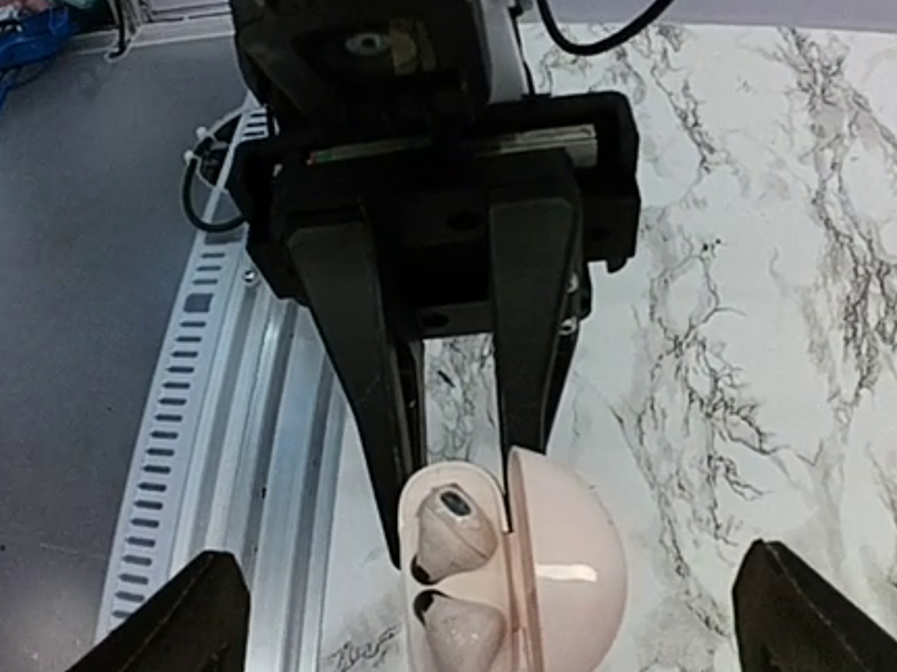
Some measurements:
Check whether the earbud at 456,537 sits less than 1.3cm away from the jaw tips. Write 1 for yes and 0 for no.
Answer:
0
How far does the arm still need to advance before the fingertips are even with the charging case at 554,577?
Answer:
approx. 0.9cm
